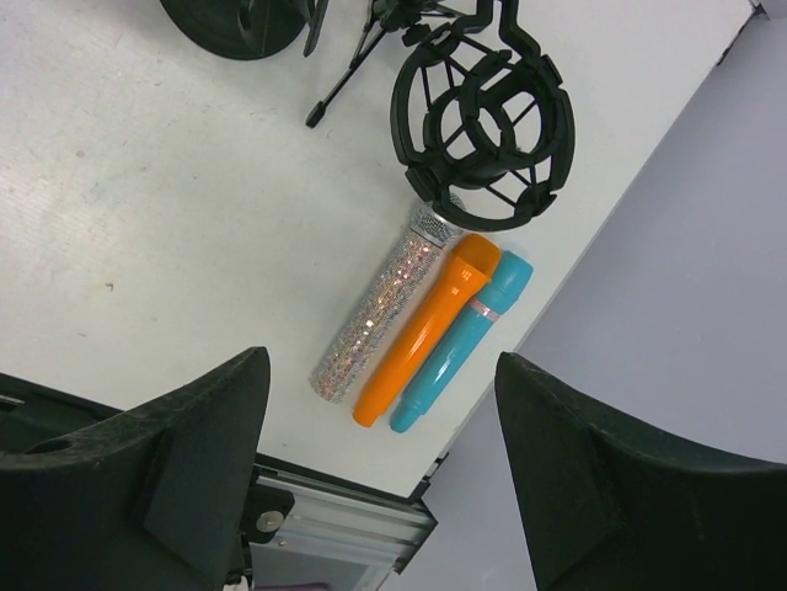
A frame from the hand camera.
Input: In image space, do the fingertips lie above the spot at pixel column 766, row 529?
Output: Yes.
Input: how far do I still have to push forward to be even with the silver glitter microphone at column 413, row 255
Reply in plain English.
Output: 24.2 cm forward.
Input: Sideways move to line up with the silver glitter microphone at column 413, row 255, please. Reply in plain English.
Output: I'd say 2.4 cm right.
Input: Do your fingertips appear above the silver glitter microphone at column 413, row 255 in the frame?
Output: No.
